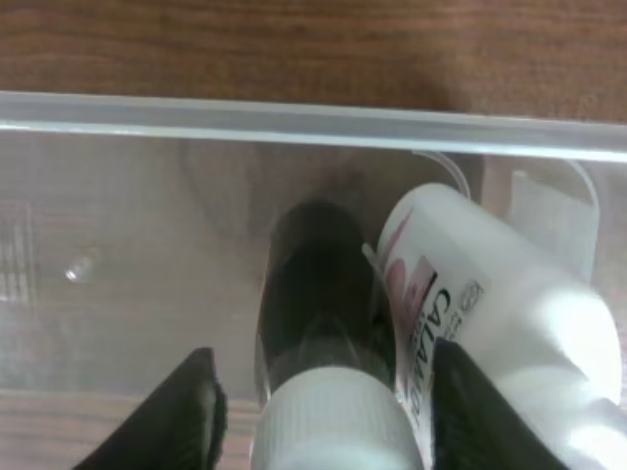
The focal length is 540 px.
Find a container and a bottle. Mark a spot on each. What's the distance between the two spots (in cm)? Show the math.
Container: at (22, 230), depth ≈ 20.0 cm
Bottle: at (334, 432), depth ≈ 7.9 cm
Offset across the image ≈ 11.2 cm
Depth offset = 20.0 − 7.9 = 12.1 cm
Distance = √(offset across the image² + depth offset²) = √(11.2² + 12.1²) = 16.5 cm
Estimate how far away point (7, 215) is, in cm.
19.9
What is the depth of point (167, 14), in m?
0.18
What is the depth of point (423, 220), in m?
0.15
